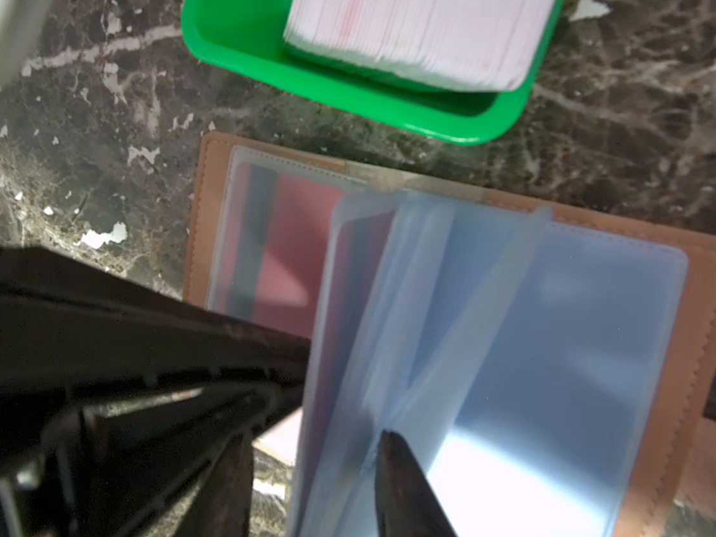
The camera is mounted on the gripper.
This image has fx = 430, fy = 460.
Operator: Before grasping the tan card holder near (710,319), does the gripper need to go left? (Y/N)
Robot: N
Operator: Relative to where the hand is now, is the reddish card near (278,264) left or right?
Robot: Left
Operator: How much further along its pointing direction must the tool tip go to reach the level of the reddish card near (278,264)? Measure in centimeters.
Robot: 7.3 cm
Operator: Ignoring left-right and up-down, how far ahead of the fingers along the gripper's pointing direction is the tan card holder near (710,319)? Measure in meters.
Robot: 0.022 m
